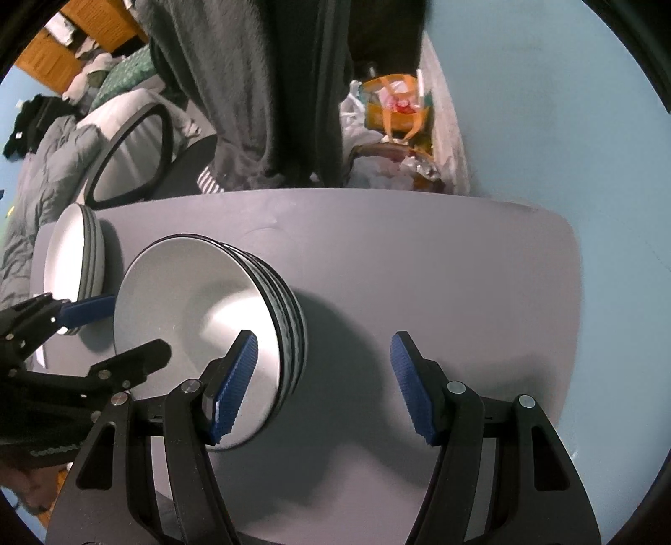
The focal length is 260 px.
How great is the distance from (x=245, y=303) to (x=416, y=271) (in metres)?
0.117

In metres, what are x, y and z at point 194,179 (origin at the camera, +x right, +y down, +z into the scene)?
(-0.271, -0.191, 0.462)

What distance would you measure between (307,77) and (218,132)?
0.281 metres

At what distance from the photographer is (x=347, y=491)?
16.2cm

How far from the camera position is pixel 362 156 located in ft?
1.973

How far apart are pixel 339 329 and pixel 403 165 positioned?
0.552 meters

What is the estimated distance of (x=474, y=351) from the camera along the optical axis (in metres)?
0.162

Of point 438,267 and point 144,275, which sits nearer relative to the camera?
point 144,275

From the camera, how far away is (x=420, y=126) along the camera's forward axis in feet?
2.000

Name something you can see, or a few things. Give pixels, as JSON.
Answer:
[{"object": "blue wall", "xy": [545, 126]}]

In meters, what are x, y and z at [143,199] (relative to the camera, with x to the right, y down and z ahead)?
(-0.437, -0.173, 0.495)

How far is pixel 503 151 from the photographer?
0.926 feet

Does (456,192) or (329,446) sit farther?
(456,192)

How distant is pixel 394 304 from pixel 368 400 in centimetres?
7.3

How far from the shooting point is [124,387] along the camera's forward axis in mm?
85

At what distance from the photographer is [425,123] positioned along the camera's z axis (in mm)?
630

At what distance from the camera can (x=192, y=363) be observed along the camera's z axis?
151 millimetres

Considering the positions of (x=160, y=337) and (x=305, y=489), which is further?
(x=305, y=489)
